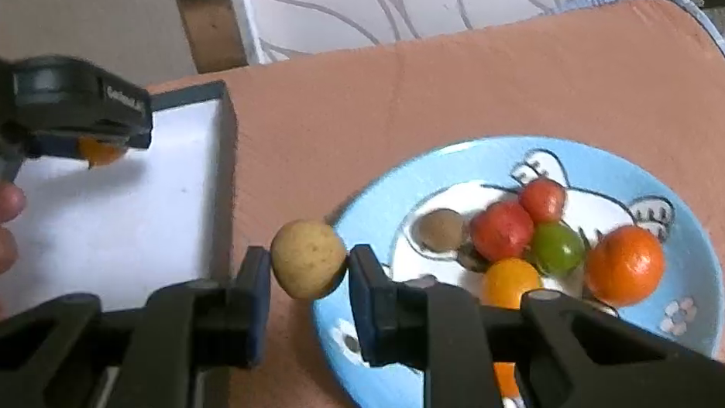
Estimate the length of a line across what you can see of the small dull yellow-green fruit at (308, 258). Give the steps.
Physical size ≈ 1.9 cm
Opposite edges: (308, 220), (308, 300)
Size in pixels = 300 - 220 = 80 px
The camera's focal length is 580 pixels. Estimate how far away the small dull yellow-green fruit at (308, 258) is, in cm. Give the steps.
Distance from the camera = focal length * physical size / size in pixels = 580 * 1.9 / 80 = 13.8 cm
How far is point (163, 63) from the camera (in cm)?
59.2
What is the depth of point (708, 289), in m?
0.218
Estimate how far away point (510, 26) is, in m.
0.515
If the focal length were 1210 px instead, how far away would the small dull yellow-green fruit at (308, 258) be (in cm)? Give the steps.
Distance from the camera = focal length * physical size / size in pixels = 1210 * 1.9 / 80 = 28.7 cm
